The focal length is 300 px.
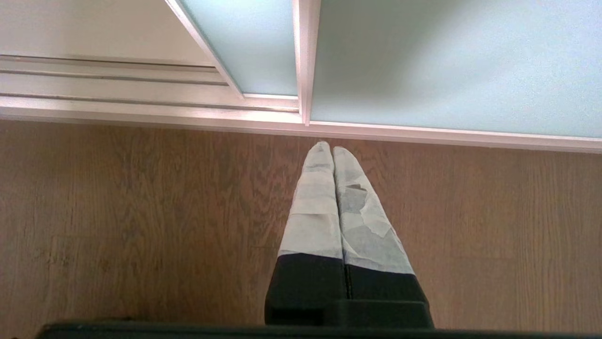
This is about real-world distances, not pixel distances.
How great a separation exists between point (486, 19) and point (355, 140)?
1.298 feet

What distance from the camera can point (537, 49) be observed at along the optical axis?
25.9cm

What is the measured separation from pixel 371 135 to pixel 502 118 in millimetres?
221

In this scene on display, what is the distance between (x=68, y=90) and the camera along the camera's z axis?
20.75 inches

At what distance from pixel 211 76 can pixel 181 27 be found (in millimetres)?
100

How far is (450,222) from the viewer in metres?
0.596

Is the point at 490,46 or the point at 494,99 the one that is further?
the point at 494,99

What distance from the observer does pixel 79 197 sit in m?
0.588

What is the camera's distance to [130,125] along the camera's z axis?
0.586 m

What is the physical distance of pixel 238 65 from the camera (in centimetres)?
39.7

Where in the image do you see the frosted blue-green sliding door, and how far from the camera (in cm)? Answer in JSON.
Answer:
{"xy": [452, 66], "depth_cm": 30.0}

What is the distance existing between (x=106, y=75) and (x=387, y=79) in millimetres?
485

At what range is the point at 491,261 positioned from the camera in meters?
0.589

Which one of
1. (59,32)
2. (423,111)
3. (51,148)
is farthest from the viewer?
(51,148)

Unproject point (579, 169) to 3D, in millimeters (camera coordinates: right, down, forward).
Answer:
(579, -1, 607)

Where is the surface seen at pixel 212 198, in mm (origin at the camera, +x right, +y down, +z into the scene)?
(-173, 56, 589)

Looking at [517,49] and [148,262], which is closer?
[517,49]

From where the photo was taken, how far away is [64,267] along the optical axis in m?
0.581
